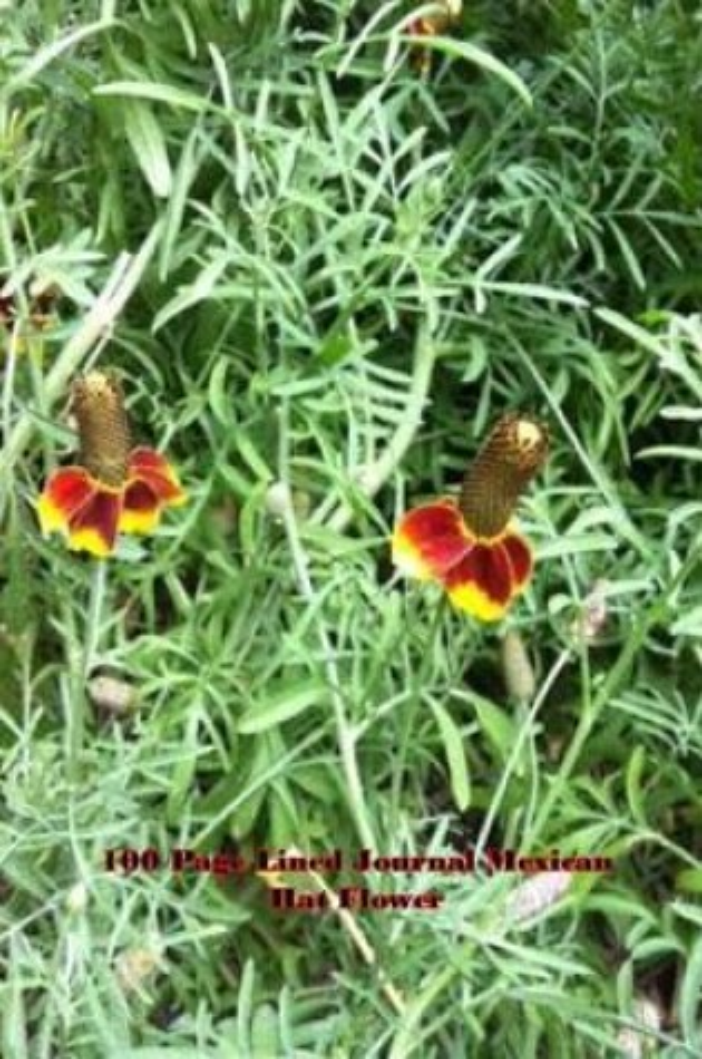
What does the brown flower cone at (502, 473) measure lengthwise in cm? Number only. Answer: 2.8
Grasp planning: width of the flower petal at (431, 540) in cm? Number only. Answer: 1.5
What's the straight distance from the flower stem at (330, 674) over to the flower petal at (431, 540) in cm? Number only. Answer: 5.7
